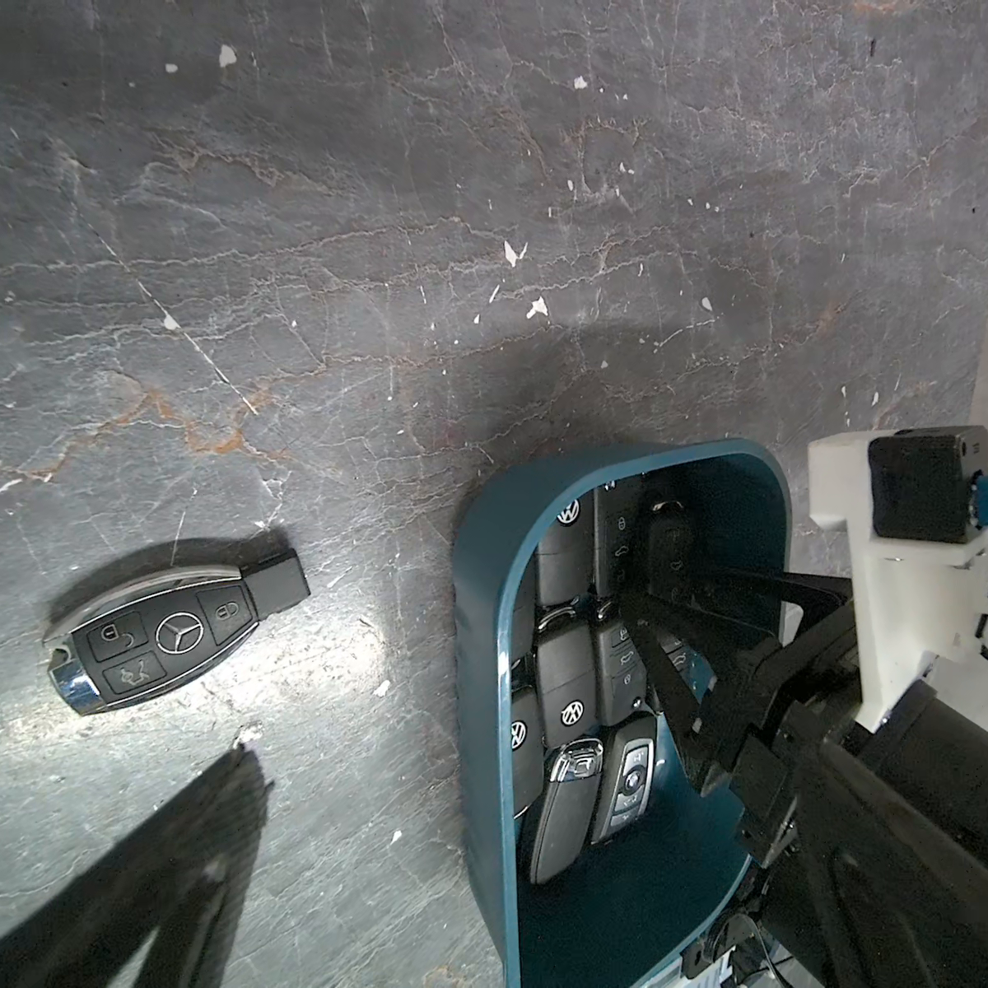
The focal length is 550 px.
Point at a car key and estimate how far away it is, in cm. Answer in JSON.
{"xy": [165, 626], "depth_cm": 17.4}
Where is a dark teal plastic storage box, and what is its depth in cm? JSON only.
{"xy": [599, 928], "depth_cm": 28.3}
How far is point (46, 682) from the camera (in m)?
0.173
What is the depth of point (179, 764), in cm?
19.8
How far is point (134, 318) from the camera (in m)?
0.168
